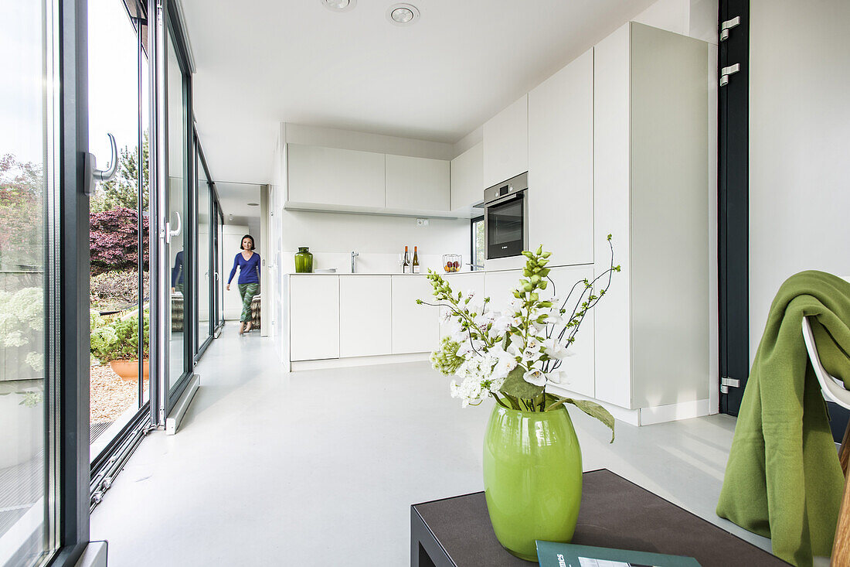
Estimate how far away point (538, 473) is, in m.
0.676
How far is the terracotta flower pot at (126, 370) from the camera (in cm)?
234.6
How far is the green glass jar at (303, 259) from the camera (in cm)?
428.1
